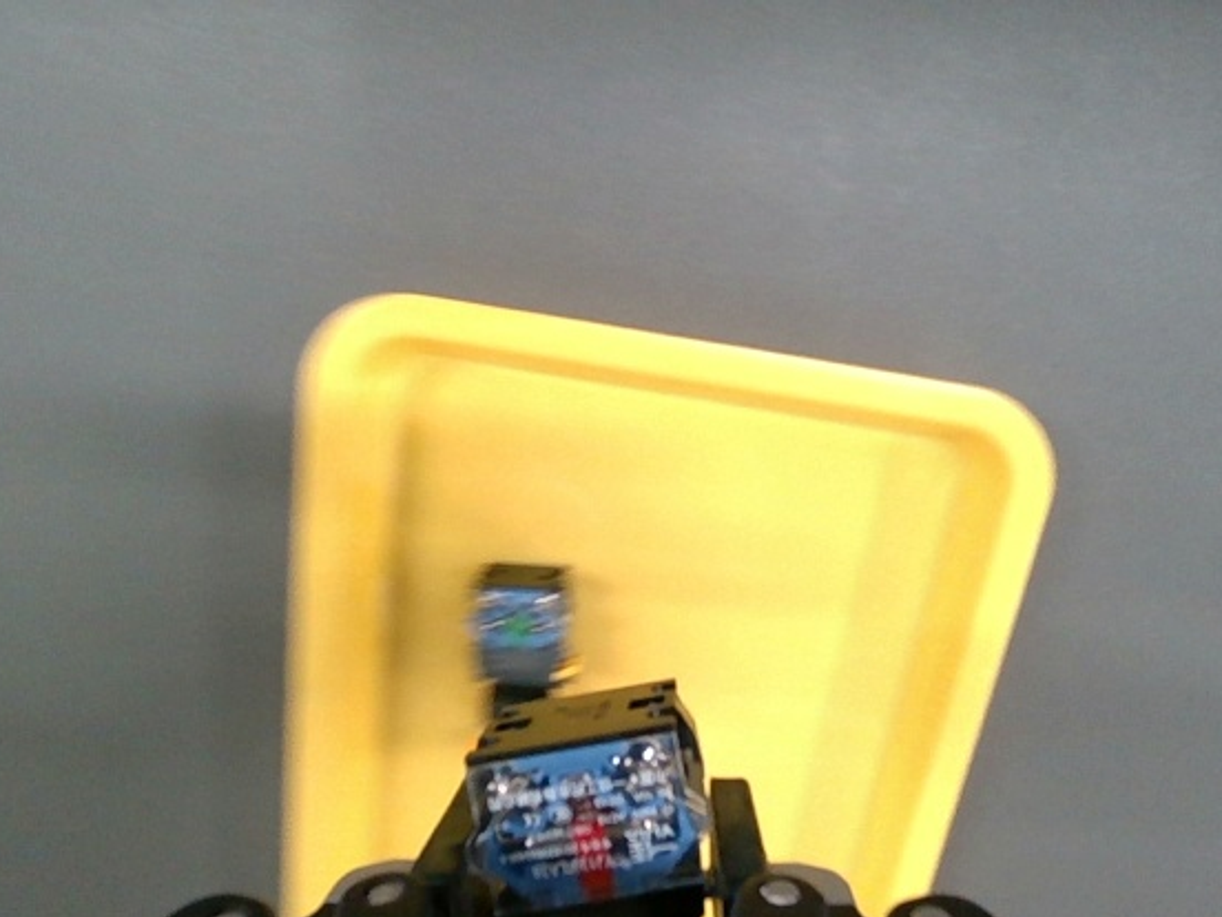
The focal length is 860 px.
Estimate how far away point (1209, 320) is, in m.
0.313
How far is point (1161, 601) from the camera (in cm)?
34.6
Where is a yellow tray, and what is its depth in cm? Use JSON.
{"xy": [798, 537], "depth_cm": 34.0}
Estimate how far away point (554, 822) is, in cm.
12.8
